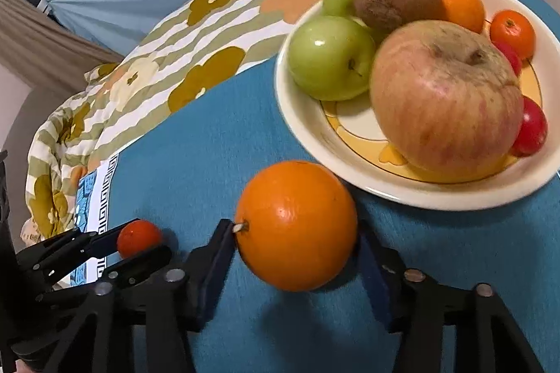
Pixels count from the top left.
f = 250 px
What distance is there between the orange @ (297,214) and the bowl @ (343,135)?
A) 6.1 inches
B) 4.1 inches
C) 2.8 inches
C
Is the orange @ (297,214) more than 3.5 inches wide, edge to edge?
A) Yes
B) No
B
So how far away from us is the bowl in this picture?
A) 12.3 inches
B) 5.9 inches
B
